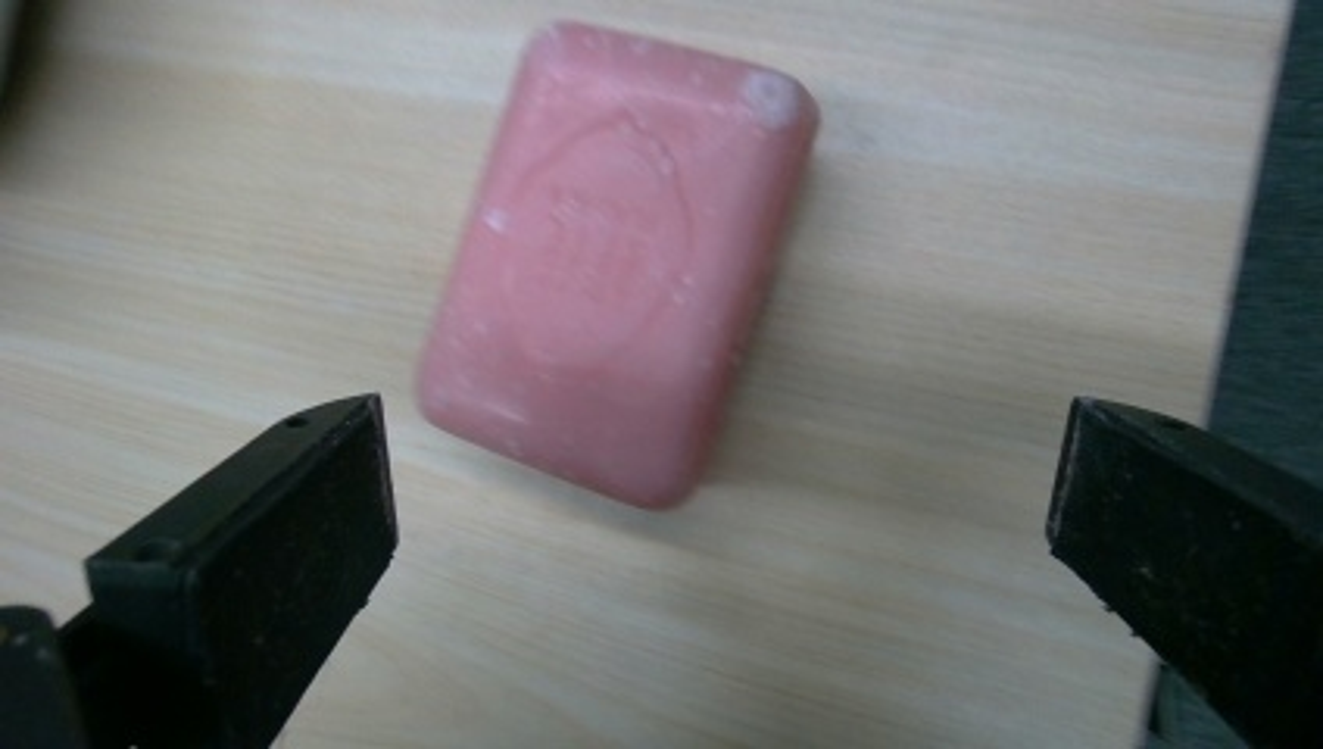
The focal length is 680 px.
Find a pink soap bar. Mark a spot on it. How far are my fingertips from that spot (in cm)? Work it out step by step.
Where the fingertips would meet: at (714, 413), depth ≈ 11.2 cm
Pink soap bar: at (613, 269), depth ≈ 11.4 cm
Ahead = object depth − fingertip depth = 11.4 − 11.2 = 0.2 cm
Right of the fingertips ≈ -1.7 cm
Down from the fingertips ≈ -2.4 cm
Straight-line distance = √(ahead² + right² + down²) = √(0.2² + (-1.7)² + (-2.4)²) = 2.9 cm
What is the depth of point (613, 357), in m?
0.113
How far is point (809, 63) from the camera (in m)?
0.139
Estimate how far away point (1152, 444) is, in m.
0.072
